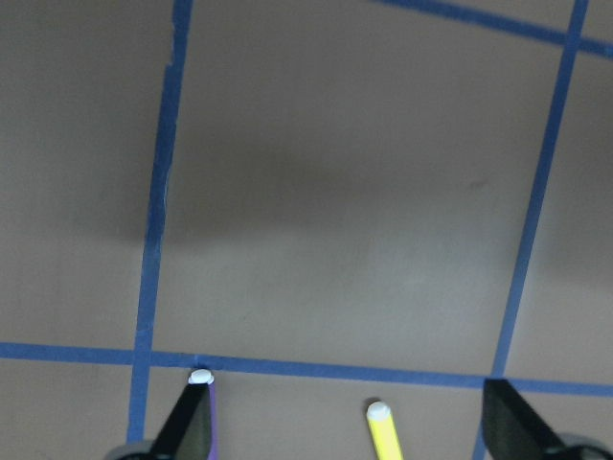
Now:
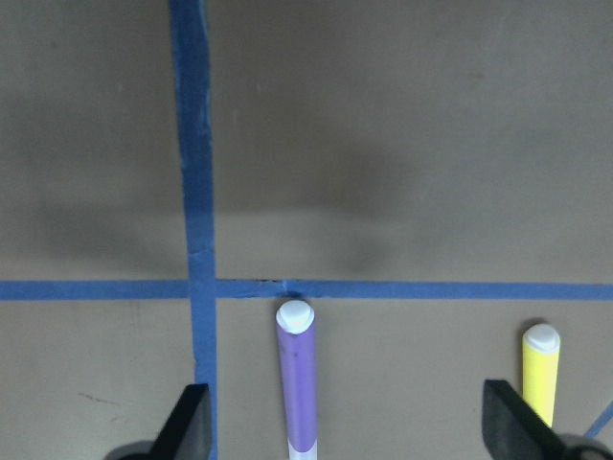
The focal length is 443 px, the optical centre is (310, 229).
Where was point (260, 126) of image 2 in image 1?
[185, 215]
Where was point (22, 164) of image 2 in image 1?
[39, 237]
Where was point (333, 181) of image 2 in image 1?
[232, 250]
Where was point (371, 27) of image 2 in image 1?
[245, 161]
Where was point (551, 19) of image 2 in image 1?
[344, 156]
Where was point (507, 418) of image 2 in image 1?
on the gripper
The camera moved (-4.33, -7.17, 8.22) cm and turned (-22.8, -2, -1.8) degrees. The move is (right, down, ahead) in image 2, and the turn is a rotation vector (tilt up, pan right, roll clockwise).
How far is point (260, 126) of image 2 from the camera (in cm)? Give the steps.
Same point in image 1: (185, 215)
Lens distortion: small
With the camera's turn undone = (185, 215) rotated by (22.8, 2, 1.8) degrees = (194, 23)
Disparity in y = 23 - 126 = -103 px
Pixels from centre = 23 - 229 = -206 px
Depth = (focal length · move down - pixels from centre · move ahead) / disparity = (443 · (-7.17) - (-206) · 8.22) / (-103) = (-3176.31 - (-1693.32)) / (-103) = -1482.99 / (-103) = 14.4 cm
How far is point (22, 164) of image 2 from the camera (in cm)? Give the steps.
Same point in image 1: (39, 237)
Lens distortion: small
With the camera's turn undone = (39, 237) rotated by (22.8, 2, 1.8) degrees = (42, 45)
Disparity in y = 45 - 164 = -119 px
Pixels from centre = 45 - 229 = -184 px
Depth = (focal length · move down - pixels from centre · move ahead) / disparity = (443 · (-7.17) - (-184) · 8.22) / (-119) = (-3176.31 - (-1512.48)) / (-119) = -1663.83 / (-119) = 14.0 cm
